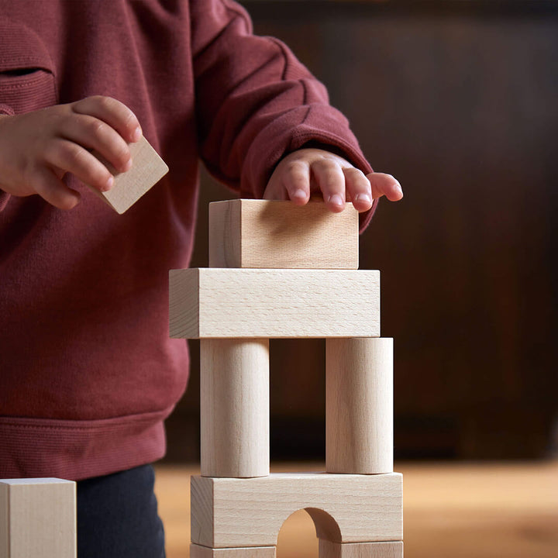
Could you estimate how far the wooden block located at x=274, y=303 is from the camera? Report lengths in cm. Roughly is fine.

70 cm.

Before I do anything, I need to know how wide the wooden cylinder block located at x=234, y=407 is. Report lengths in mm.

37 mm.

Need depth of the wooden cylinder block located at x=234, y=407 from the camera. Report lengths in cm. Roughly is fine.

70 cm.

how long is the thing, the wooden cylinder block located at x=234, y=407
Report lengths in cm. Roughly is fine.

8 cm.

